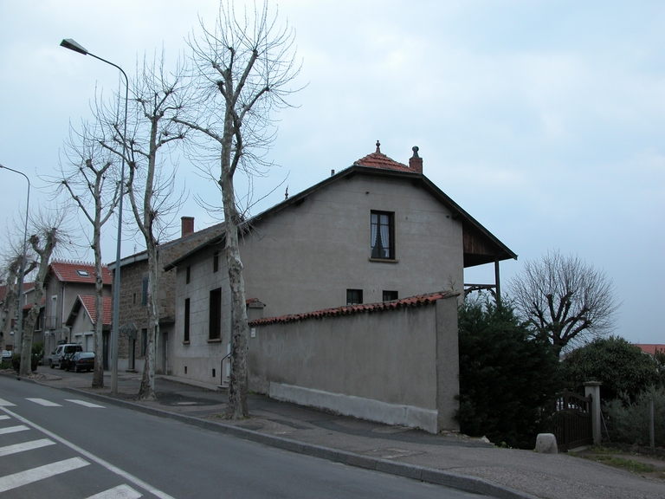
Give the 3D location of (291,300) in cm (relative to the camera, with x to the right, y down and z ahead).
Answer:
(-144, 178, 2186)

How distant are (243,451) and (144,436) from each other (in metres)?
2.39

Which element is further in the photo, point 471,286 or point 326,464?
point 471,286

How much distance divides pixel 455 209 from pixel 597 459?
13794 mm

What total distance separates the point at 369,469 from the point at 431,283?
1585cm

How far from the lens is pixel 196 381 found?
25.6 meters

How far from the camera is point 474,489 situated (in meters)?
7.28

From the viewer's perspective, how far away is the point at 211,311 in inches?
961

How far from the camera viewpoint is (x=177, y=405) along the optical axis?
1670 centimetres

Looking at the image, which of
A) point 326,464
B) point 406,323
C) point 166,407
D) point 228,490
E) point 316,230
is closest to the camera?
point 228,490

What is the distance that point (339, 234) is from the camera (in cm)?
2295

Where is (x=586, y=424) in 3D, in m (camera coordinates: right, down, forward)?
(6.51, 4.49, 15.96)

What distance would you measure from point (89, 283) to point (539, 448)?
4551 cm

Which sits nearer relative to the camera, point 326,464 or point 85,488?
point 85,488

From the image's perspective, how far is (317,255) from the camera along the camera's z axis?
2250cm

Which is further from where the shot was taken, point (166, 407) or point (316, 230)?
point (316, 230)

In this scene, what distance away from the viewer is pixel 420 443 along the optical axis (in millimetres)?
10383

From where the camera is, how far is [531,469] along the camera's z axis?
7.96 m

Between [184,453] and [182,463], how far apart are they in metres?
0.91

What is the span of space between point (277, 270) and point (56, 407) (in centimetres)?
835

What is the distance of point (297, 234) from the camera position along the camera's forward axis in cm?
2227

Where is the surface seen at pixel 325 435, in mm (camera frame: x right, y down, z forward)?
(-134, 3383, 11344)

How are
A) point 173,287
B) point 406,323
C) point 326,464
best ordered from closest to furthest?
point 326,464 < point 406,323 < point 173,287
